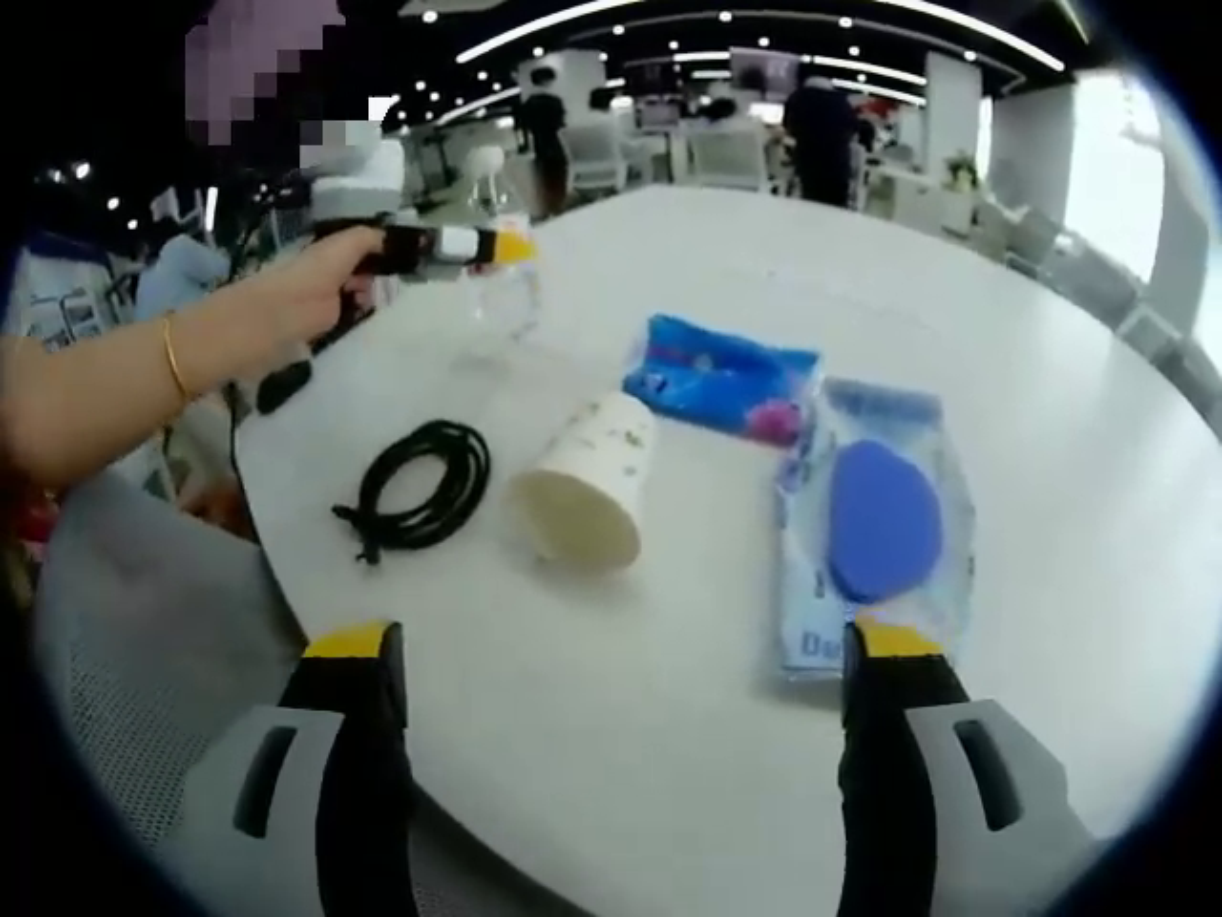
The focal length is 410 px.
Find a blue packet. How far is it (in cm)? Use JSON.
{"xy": [715, 381], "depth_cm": 28.0}
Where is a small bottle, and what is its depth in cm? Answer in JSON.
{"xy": [506, 297], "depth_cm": 31.9}
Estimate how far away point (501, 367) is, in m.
0.358
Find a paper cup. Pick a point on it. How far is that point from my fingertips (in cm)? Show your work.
Where the fingertips would meet: at (652, 616), depth ≈ 12.8 cm
Paper cup: at (579, 497), depth ≈ 17.2 cm
Forward = object depth − fingertip depth = 17.2 − 12.8 = 4.4 cm
Right of the fingertips ≈ -2.8 cm
Down from the fingertips ≈ -3.5 cm
Total distance = √(forward² + right² + down²) = √(4.4² + (-2.8)² + (-3.5)²) = 6.3 cm
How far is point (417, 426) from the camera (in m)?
0.312
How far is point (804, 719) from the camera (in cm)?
13.8
